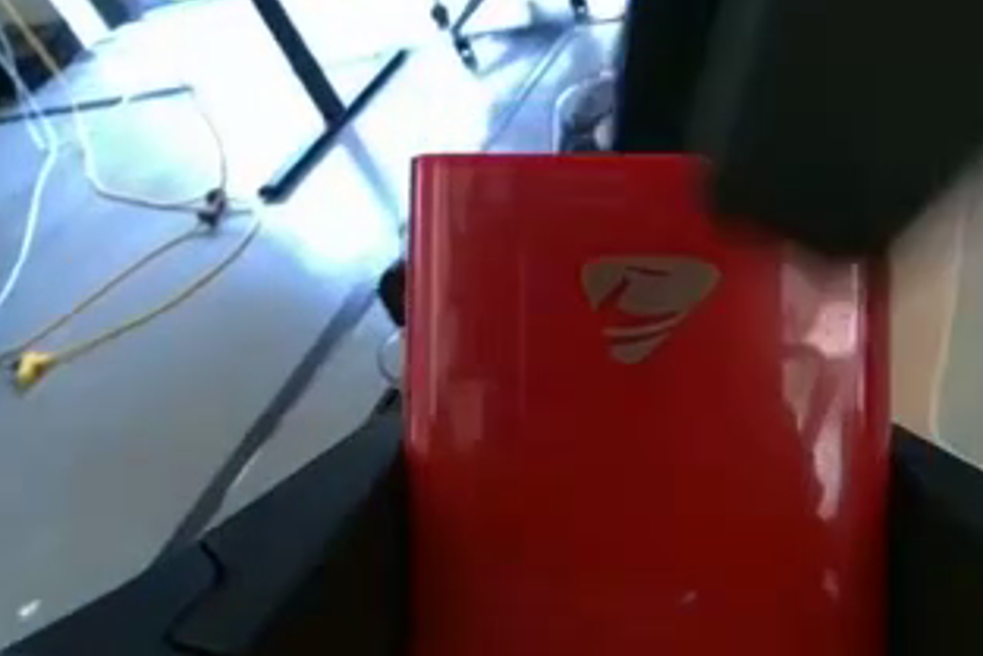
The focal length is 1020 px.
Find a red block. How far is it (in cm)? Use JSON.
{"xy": [654, 466], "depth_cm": 9.2}
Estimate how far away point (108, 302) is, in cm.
287.6
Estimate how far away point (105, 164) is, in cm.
370.9
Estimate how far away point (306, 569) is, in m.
0.071
